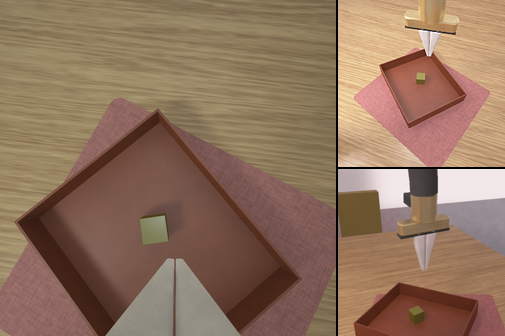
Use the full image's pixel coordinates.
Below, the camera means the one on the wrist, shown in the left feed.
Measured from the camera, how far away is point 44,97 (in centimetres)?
30.1

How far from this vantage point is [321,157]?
28.5 cm

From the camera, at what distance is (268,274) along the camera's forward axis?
26.5 centimetres

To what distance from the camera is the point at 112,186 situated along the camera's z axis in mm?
280

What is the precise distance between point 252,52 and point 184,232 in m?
0.256

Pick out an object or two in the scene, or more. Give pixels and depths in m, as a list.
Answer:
- block (154, 228): 0.245 m
- tray (109, 235): 0.273 m

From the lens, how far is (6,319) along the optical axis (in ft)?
0.877

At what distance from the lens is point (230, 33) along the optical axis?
12.08 inches

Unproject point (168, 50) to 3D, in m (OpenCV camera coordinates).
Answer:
(0.000, -0.163, 0.306)

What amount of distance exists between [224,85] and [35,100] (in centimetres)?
25.7

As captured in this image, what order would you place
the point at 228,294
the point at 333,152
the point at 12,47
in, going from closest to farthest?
1. the point at 228,294
2. the point at 333,152
3. the point at 12,47

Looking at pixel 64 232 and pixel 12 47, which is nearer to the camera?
pixel 64 232

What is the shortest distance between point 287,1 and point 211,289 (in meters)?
0.398

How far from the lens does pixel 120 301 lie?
0.867ft

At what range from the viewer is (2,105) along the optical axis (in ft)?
0.988

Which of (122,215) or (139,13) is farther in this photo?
(139,13)

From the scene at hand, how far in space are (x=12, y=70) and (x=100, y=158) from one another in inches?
7.68

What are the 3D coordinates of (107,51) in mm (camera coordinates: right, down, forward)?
(-83, -161, 307)
